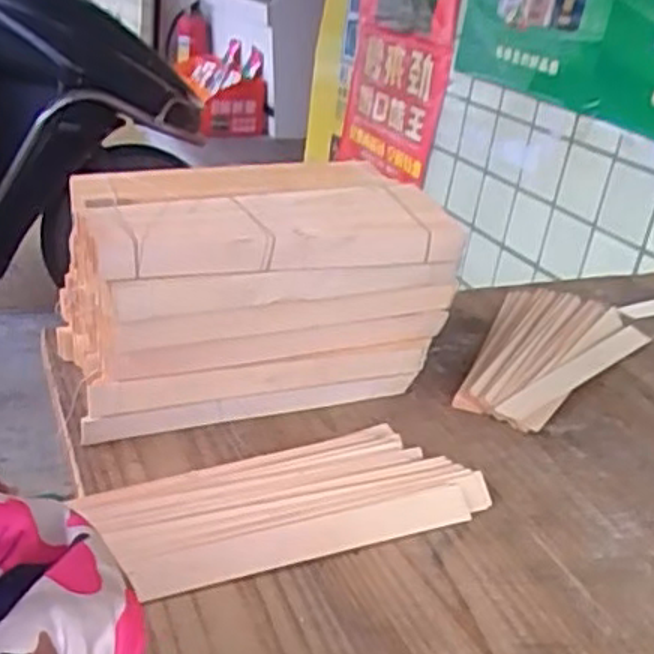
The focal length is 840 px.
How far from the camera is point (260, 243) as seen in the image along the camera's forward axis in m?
0.547

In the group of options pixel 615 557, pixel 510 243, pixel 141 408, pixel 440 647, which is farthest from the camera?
pixel 510 243

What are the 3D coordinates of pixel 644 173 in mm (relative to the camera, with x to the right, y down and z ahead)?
(421, -202, 1188)

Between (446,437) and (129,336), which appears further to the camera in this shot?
(446,437)

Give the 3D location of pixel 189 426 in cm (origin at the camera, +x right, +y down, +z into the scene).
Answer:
(-9.6, 7.0, 58.3)

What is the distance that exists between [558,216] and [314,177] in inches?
30.25

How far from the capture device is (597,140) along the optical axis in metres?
1.258

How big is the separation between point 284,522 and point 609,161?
93.1 centimetres

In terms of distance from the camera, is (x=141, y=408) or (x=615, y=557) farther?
(x=141, y=408)

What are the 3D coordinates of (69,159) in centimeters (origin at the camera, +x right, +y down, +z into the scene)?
(-47.9, -31.1, 157.3)

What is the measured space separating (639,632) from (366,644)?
145 mm

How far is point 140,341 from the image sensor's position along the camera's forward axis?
0.535 metres

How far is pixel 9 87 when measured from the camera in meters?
1.491

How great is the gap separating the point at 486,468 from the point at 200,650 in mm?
244

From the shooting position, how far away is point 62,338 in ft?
2.171

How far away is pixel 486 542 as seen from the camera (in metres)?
0.499

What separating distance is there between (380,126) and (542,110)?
20.63 inches

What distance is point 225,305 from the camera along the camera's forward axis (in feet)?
1.812

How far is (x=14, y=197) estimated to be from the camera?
1656 millimetres

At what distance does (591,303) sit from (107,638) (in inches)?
25.89

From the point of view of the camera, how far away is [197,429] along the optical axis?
0.585 meters

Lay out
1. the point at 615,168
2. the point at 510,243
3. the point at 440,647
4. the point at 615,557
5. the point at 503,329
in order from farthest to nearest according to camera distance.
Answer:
the point at 510,243 > the point at 615,168 > the point at 503,329 > the point at 615,557 > the point at 440,647
